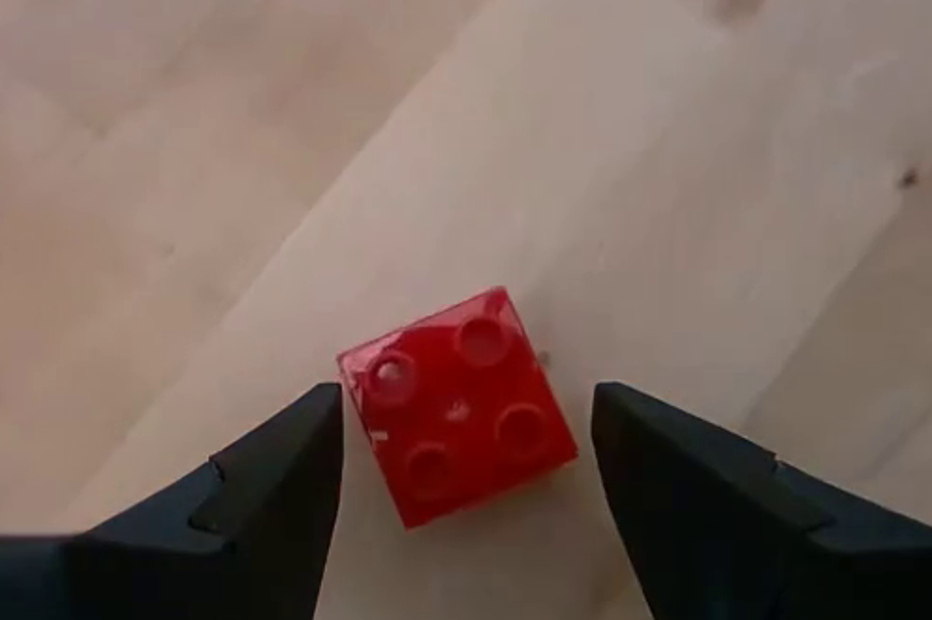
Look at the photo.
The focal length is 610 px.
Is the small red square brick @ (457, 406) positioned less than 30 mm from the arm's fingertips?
yep
